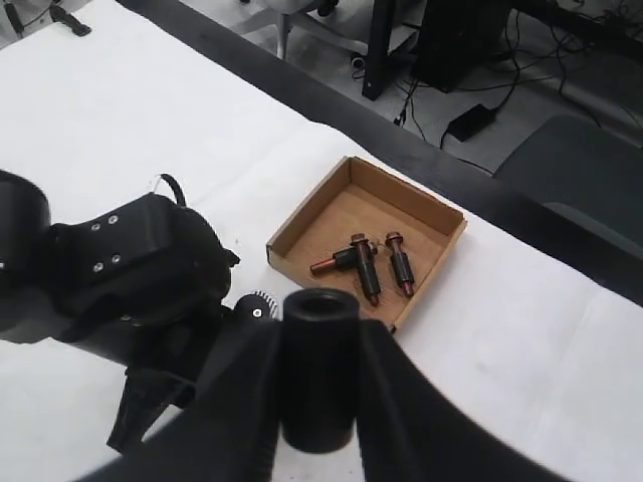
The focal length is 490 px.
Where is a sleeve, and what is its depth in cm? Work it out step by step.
Pixel: (316, 402)
Endpoints: (316, 453), (322, 289)
Size in the image = √((322 − 316)² + (453 − 289)²) = 164 px
True size ≈ 3.6 cm
Distance from the camera = focal length × true size ÷ size in the image = 490 × 3.6 ÷ 164 = 10.8 cm
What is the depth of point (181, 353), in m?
0.322
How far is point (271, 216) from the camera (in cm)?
55.7
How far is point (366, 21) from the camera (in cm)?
184.8
